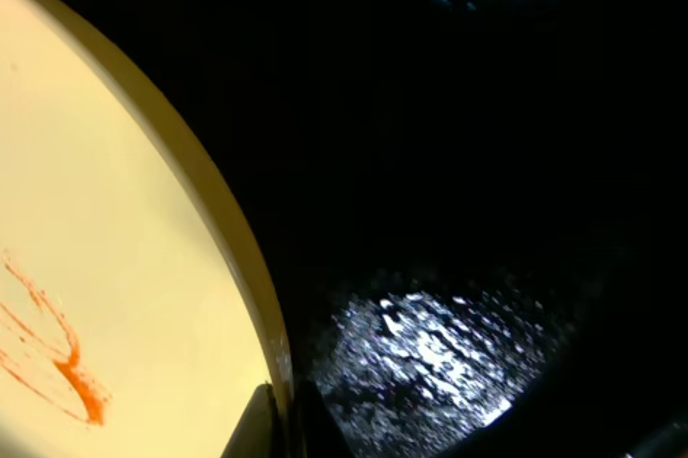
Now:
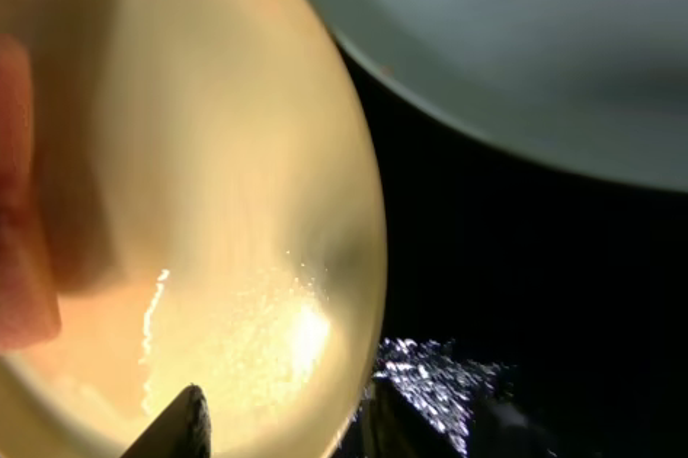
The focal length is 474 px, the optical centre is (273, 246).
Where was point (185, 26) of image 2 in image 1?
out of view
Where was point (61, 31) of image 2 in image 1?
out of view
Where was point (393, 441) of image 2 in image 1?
on the gripper
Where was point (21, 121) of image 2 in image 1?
out of view
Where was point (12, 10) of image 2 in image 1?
out of view
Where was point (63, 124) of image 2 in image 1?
out of view
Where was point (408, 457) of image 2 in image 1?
on the gripper
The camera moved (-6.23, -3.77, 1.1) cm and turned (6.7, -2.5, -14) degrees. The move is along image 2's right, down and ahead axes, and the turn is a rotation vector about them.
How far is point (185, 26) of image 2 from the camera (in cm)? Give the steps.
Same point in image 1: out of view, so can't triangulate
Estimated depth ≈ 12.3 cm
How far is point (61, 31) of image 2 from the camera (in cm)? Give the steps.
Same point in image 1: out of view, so can't triangulate
Estimated depth ≈ 14.0 cm
